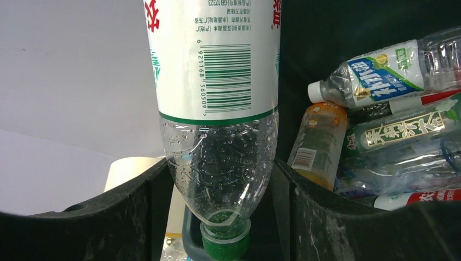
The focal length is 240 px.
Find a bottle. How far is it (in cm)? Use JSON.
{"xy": [413, 68], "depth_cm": 26.9}
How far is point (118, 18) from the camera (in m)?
0.304
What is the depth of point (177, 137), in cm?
10.7
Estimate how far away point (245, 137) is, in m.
0.107
